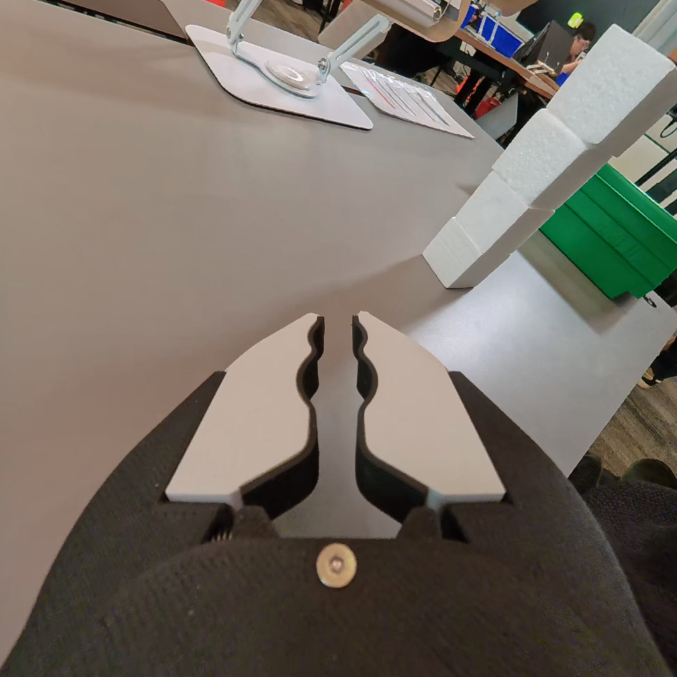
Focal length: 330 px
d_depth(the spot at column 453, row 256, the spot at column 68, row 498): 188mm
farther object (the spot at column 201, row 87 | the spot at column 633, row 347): the spot at column 633, row 347
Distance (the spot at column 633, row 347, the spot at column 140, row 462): 575mm
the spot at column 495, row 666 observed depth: 40mm
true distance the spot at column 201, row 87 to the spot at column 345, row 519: 422mm
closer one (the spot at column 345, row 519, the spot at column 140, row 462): the spot at column 140, row 462
